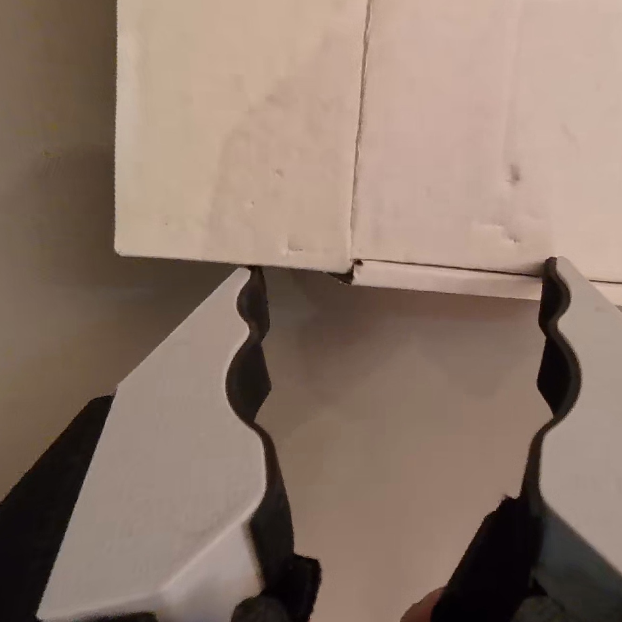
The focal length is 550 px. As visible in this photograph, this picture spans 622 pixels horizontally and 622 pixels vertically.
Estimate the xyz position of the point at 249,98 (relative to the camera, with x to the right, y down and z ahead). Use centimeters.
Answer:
(-1.2, -4.7, 12.7)

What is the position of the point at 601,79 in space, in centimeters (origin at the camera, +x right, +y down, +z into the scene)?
(7.9, -6.2, 13.5)

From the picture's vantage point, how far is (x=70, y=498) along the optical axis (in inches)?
3.08

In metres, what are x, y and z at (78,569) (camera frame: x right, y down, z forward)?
(-0.026, 0.030, 0.069)

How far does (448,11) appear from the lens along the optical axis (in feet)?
0.41

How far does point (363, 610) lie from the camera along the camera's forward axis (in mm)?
206

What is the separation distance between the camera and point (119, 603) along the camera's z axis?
6.5 cm

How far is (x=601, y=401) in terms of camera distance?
0.08 meters

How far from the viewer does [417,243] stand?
13.5 cm

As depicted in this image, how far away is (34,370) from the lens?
0.18 meters

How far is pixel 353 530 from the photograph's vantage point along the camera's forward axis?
7.91 inches

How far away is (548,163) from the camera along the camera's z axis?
136 mm
